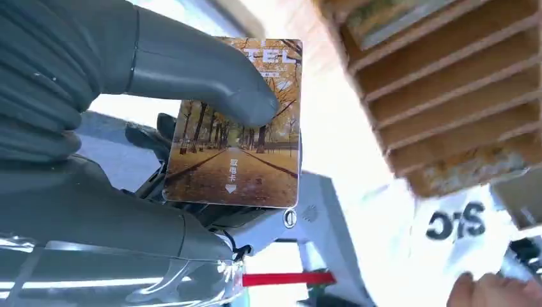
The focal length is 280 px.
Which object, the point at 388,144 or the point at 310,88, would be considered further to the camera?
the point at 310,88

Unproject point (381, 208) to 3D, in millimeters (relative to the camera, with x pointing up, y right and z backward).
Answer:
(-109, 228, -572)

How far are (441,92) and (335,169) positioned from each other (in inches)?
12.44

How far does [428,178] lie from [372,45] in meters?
0.116

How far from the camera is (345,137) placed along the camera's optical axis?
0.406 m

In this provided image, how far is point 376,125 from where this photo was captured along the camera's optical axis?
0.643 ft

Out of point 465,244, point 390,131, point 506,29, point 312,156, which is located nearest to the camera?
point 506,29

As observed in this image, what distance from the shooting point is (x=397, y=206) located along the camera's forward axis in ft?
1.859

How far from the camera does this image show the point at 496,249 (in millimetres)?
639

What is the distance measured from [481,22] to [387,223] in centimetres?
46.6

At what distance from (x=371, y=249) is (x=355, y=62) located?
0.476m

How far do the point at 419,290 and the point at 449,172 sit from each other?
0.426 meters

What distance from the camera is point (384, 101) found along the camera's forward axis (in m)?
0.201

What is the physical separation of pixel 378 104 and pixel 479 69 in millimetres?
63

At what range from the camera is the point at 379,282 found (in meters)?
0.523

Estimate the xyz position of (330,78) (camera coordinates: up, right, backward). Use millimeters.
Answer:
(82, 64, -296)

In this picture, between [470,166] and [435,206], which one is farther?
[435,206]

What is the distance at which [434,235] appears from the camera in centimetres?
54.8

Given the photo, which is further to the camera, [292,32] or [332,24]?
[292,32]

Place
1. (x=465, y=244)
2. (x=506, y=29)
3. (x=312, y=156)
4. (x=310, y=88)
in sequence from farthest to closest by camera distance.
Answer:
(x=465, y=244) > (x=312, y=156) > (x=310, y=88) > (x=506, y=29)

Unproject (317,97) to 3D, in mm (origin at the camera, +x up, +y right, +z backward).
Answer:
(67, 53, -318)

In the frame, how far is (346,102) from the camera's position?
336 millimetres

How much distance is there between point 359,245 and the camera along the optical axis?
22.29 inches
